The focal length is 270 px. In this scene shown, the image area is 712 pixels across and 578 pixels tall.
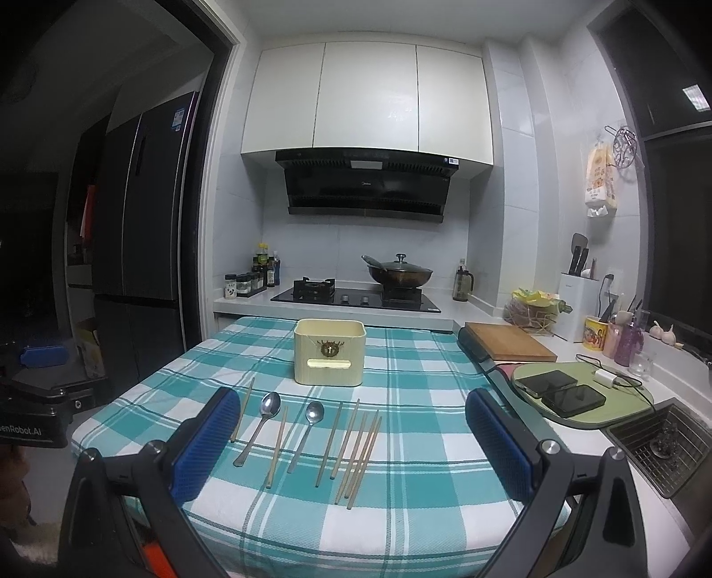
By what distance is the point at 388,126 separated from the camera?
1092mm

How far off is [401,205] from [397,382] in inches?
43.01

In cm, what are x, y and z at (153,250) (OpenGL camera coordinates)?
(-95.7, 27.7, -104.8)

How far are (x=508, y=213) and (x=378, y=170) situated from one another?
2.266ft

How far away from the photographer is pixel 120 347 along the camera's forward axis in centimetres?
119.1

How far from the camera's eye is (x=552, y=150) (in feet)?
2.627

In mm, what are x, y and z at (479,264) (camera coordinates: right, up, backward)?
(691, 236, -1355)

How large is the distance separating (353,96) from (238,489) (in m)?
1.528

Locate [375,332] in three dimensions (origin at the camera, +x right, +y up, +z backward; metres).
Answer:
(0.090, -0.094, -1.025)

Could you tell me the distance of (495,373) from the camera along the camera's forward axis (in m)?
0.604

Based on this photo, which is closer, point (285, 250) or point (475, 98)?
point (475, 98)

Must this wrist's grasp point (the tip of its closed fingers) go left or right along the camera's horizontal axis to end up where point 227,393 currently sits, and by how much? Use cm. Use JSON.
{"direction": "left", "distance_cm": 5.4}

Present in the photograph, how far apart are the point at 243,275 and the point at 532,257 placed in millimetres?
1373

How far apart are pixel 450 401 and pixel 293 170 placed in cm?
132.9

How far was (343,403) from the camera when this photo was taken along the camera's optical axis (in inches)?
21.90

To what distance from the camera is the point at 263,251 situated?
1583 mm

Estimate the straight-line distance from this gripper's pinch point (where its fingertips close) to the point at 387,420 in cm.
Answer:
42.0

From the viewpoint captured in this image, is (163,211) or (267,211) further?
(267,211)

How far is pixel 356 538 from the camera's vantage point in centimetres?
23.9

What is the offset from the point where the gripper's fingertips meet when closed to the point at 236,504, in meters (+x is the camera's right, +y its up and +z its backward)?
(-0.153, -0.223, -0.137)

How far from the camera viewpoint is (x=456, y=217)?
1.519 m

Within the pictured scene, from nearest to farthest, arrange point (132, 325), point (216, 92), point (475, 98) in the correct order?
point (216, 92) < point (475, 98) < point (132, 325)

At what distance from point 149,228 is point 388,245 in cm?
133.4

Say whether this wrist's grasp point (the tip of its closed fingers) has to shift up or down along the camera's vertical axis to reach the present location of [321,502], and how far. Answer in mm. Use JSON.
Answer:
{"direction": "down", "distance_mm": 223}

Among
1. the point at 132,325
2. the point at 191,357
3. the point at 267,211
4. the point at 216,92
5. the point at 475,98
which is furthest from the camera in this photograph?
the point at 267,211

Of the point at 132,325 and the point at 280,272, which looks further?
the point at 280,272

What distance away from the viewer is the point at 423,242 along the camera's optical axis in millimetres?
1572
